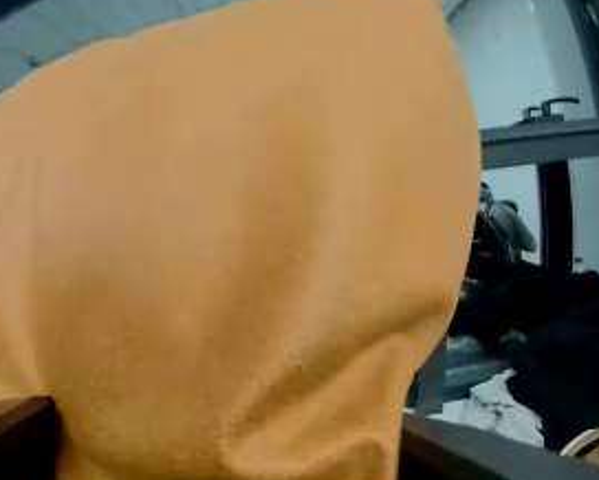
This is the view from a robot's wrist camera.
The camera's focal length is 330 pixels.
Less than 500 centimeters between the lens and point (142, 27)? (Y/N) Y
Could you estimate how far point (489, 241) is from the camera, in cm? ~200.1 centimeters
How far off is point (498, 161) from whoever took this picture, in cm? ~85.3 centimeters
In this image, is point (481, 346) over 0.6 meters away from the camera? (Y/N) Y
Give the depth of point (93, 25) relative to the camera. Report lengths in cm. ~226.2 centimeters
